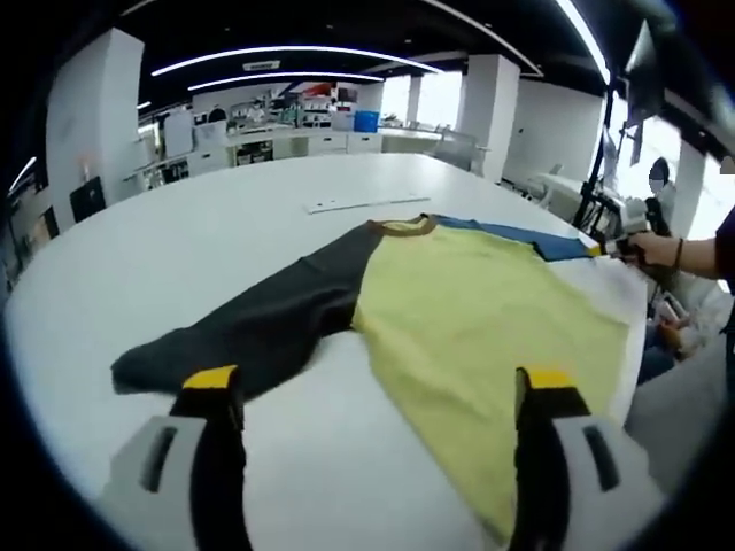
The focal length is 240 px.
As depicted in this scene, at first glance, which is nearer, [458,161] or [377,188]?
[377,188]

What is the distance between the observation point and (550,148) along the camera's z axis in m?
3.109

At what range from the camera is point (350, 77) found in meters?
4.715

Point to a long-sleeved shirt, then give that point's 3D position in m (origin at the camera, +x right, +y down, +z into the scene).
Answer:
[459,310], at (0.093, 0.044, 0.259)

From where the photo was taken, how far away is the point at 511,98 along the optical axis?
298.4 cm

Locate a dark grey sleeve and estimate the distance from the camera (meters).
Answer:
(247, 333), 0.205 meters

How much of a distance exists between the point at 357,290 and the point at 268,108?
6.176 meters

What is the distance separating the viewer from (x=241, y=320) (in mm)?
214

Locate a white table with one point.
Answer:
[230, 218]

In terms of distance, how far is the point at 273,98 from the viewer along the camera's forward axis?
427.3 centimetres

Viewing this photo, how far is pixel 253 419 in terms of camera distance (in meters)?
0.145

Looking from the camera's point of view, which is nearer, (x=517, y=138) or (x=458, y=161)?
(x=458, y=161)

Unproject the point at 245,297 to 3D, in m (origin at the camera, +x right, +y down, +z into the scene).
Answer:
(-0.149, 0.030, 0.244)

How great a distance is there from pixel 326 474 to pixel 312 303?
0.542ft

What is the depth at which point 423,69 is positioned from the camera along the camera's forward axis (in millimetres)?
4148

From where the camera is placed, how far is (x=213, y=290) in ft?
0.827

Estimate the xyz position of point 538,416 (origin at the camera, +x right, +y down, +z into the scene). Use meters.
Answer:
(0.060, 0.054, 0.063)

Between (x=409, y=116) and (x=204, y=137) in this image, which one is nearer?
(x=204, y=137)

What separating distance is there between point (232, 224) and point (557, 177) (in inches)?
111.86

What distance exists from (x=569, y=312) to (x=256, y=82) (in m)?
6.563
